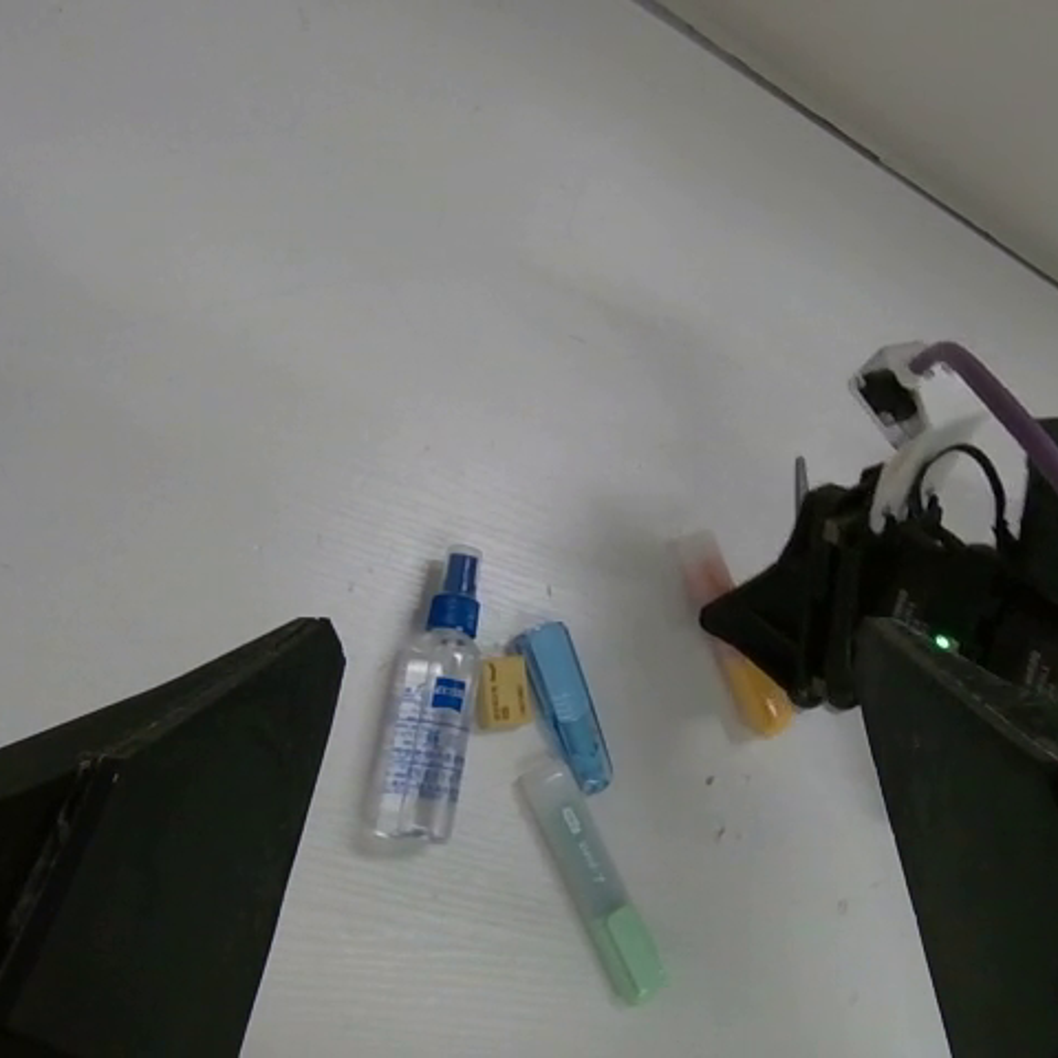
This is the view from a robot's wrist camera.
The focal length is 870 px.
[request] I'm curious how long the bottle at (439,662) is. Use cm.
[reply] Estimated 13 centimeters.
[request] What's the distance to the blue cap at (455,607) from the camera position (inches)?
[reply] It's roughly 15 inches from the lens.
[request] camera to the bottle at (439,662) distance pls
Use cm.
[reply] Estimated at 37 centimeters.
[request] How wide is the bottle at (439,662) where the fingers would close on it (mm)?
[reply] 36 millimeters
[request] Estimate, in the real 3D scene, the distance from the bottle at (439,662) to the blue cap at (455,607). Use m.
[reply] Roughly 0.03 meters.
